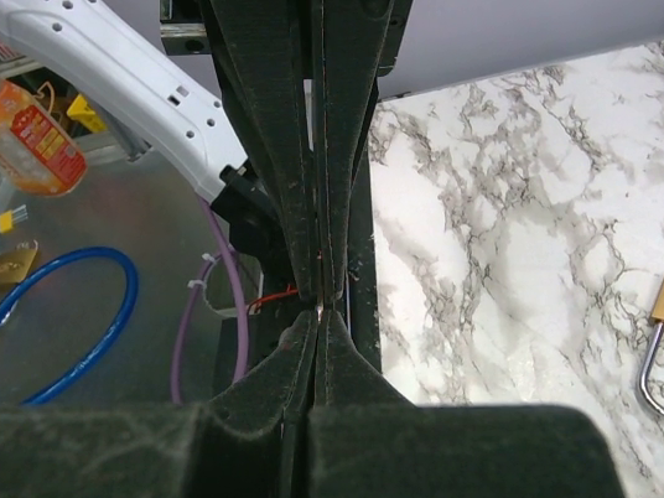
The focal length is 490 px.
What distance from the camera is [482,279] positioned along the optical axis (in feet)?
1.413

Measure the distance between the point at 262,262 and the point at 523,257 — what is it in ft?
0.767

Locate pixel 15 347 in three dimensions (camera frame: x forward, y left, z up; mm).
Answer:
(536, 349, -109)

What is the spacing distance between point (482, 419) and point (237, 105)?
5.54 inches

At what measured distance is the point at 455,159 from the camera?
0.529 m

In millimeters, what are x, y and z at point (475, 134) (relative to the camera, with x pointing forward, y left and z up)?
(543, -160, 128)

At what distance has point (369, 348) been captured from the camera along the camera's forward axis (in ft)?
1.397

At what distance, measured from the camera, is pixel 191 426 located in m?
0.034

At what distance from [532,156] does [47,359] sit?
55.0 centimetres

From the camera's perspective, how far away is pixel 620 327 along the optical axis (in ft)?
1.217

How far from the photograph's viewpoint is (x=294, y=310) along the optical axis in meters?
0.458

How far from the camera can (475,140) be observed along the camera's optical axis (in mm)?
538

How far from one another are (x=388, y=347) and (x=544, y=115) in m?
0.317

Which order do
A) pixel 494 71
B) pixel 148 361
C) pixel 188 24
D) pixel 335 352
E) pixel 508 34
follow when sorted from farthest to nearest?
pixel 494 71, pixel 508 34, pixel 148 361, pixel 188 24, pixel 335 352

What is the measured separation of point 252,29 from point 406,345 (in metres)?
0.342

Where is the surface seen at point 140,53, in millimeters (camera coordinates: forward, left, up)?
(357, 139, 142)

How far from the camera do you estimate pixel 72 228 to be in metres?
0.635

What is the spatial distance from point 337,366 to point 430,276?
1.184 feet

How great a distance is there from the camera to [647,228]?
1.361ft

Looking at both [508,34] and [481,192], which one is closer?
[481,192]

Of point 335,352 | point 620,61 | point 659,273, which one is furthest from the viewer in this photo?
point 620,61

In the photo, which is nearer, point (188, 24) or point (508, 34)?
point (188, 24)

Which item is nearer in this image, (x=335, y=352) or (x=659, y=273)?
(x=335, y=352)
